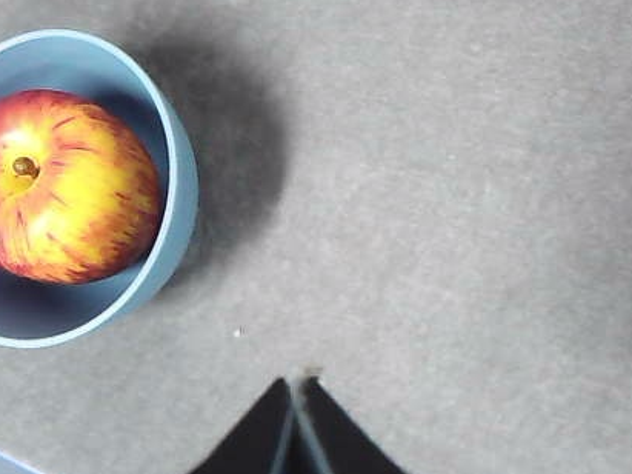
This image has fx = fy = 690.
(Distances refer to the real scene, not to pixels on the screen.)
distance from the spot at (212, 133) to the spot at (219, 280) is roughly 2.6 in
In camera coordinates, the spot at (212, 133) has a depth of 12.0 in.
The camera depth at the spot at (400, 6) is 11.3 in.
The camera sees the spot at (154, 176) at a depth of 11.0 in.
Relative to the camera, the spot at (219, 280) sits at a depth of 11.7 in.
